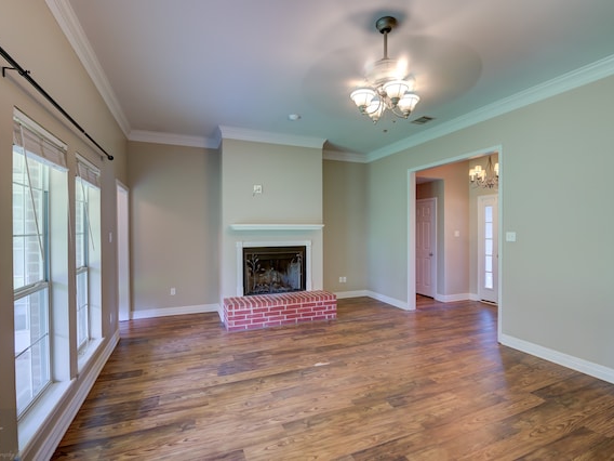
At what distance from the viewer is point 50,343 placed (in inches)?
81.8

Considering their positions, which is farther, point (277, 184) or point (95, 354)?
point (277, 184)

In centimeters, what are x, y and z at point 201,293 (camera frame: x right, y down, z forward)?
(-174, 104, 492)

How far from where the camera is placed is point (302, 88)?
3126mm

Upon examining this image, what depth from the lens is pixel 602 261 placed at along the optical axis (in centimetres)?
275

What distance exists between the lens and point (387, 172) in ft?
18.1

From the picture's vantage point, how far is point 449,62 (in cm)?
268

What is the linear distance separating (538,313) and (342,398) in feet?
7.89

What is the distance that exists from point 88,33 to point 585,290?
4.80m

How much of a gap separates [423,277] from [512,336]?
2843 mm

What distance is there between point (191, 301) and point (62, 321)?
278 centimetres

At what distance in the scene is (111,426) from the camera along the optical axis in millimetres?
2056

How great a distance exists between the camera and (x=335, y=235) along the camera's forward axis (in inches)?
229

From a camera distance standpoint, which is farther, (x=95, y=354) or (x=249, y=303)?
(x=249, y=303)

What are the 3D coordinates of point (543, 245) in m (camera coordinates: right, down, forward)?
(2.50, 0.15, 3.19)

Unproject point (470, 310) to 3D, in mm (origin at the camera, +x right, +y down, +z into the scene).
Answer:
(2788, 1352, 5113)

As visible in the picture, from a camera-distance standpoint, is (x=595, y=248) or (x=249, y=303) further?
(x=249, y=303)

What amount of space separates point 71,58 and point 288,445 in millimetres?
3115

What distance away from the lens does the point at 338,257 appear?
5851 millimetres

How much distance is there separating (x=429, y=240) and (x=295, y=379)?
447 cm

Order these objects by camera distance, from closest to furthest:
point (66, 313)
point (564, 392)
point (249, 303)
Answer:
point (66, 313) → point (564, 392) → point (249, 303)

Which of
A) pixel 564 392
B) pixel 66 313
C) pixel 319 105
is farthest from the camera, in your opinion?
pixel 319 105

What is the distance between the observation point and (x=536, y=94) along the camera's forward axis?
10.4 ft
